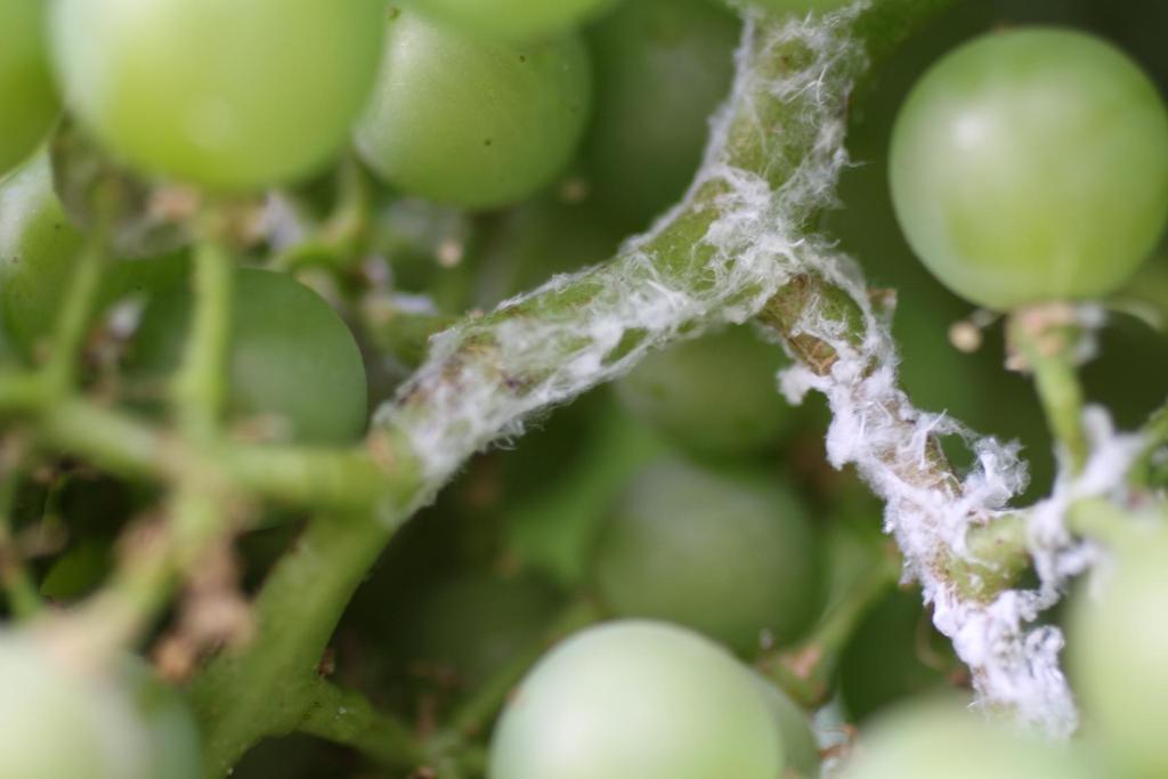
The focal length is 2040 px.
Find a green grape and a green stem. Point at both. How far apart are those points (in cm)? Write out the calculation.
Green grape: at (473, 112), depth ≈ 13.3 cm
Green stem: at (205, 346), depth ≈ 10.4 cm
Gap in the image plane ≈ 2.0 cm
Depth gap = 13.3 - 10.4 = 2.9 cm
Straight-line distance = √(gap in the image plane² + depth gap²) = √(2.0² + 2.9²) = 3.5 cm
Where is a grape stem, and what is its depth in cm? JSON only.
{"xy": [75, 314], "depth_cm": 10.7}
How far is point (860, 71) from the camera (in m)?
0.14
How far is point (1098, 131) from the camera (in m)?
0.12
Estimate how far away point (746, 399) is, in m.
0.15
